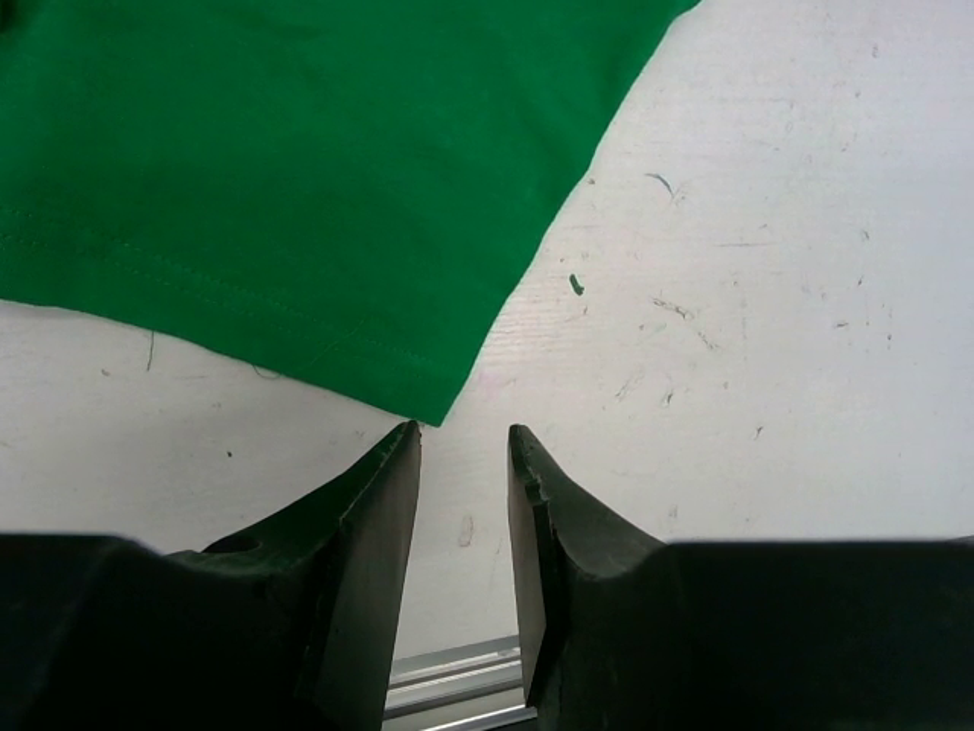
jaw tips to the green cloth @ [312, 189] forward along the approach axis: 7.0 centimeters
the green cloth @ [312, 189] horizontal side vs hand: Left
